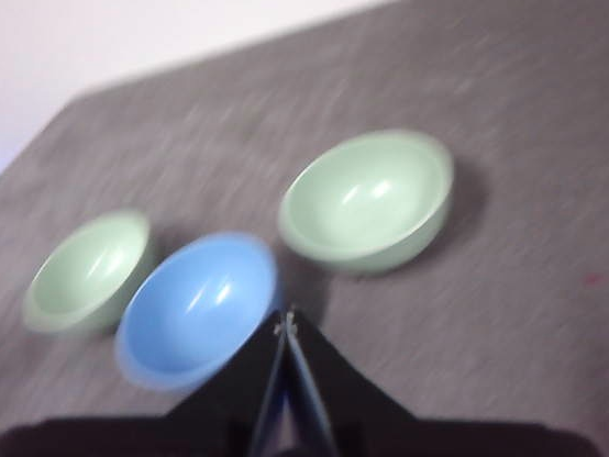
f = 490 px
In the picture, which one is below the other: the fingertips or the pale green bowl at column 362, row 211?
The fingertips

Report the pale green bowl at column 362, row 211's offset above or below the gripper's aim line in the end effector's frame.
3.0 in down

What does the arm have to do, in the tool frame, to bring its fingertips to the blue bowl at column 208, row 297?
2.8 in left, 5.8 in down and 11.0 in forward

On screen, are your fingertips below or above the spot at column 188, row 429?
Above

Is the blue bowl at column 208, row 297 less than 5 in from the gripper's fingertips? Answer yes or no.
No

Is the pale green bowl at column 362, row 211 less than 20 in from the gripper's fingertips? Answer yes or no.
Yes

